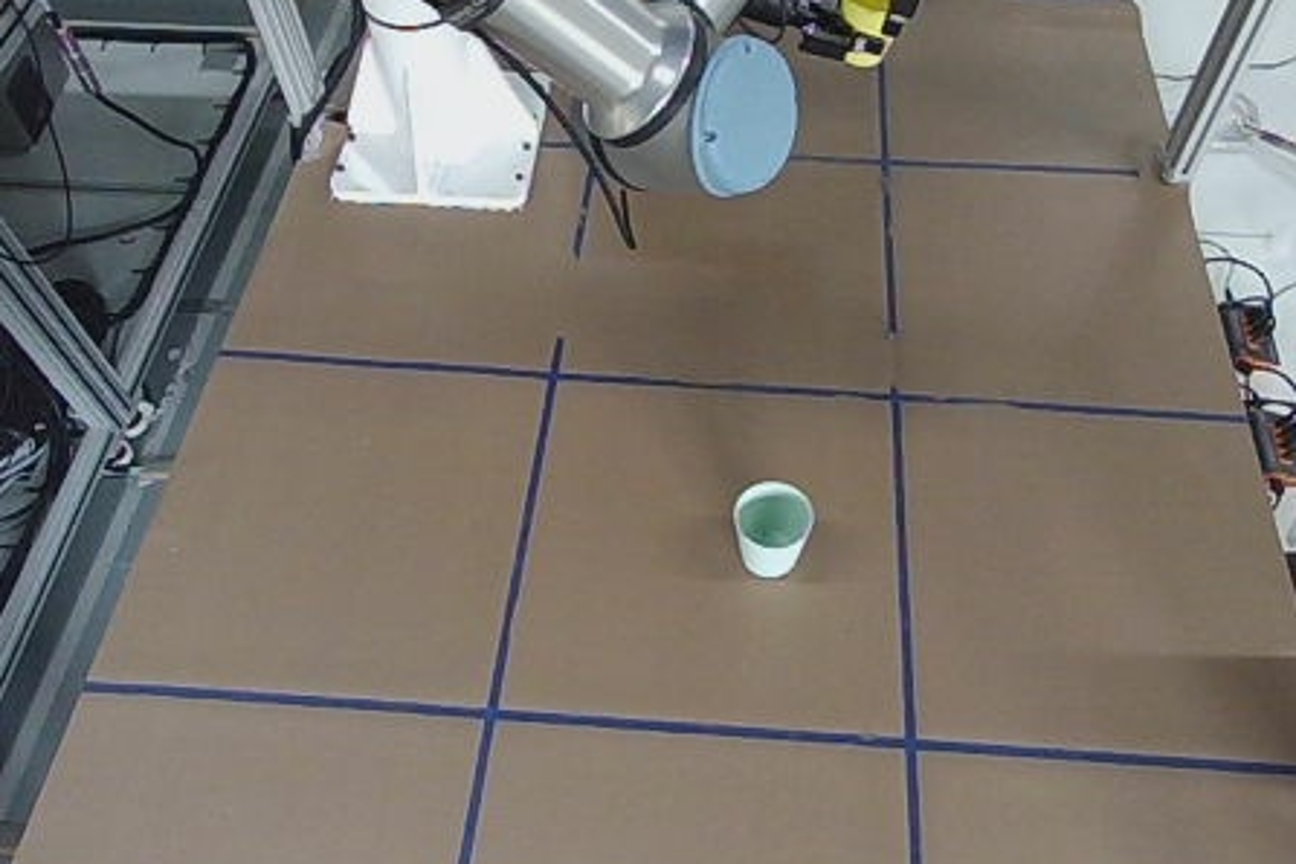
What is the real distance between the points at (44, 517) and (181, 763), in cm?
120.4
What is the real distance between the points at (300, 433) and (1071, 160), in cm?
106.4
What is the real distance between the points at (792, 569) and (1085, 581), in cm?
30.2
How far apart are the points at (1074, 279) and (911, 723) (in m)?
0.63
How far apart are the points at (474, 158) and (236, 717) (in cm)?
77.1
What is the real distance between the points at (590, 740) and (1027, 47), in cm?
121.9
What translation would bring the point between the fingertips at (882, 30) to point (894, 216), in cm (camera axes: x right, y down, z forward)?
3.3, 20.8, 9.9
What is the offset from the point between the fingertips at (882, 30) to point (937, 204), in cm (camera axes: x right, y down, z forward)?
9.4, 18.9, 11.6
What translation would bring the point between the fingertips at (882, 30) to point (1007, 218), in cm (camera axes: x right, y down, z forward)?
18.1, 21.2, 9.9
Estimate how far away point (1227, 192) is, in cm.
158.0
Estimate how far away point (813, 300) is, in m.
1.32
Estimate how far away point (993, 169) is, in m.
1.46
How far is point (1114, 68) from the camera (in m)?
1.59
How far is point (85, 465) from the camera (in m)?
2.04
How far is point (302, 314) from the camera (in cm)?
130.5
